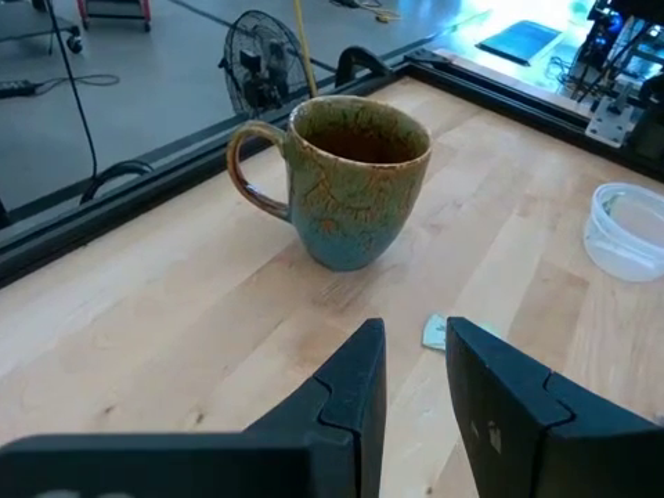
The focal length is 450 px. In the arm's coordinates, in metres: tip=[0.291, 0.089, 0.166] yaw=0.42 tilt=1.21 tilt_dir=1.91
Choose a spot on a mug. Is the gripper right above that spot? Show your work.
Mug: at (356, 181)
Where the gripper would land: below the picture
Gap right in the picture: about -0.005 m
Gap up in the picture: about 0.182 m
Picture right, in the arm's axes = (cos(yaw), sin(yaw)) = (cos(0.42), sin(0.42)) = (0.913, 0.408)
Picture up, in the arm's axes = (-sin(yaw), cos(yaw)) = (-0.408, 0.913)
Move = gap right * picture right + gap up * picture up = -0.005 * (0.913, 0.408) + 0.182 * (-0.408, 0.913) = (-0.079, 0.164) m
Goal = tip + move = (0.291, 0.089) + (-0.079, 0.164) = (0.212, 0.253) m
Distance to move = sqrt((-0.079)^2 + 0.164^2) = 0.182 m
Lined up (within 0.02 m)? 0.182 >= 0.02, so no
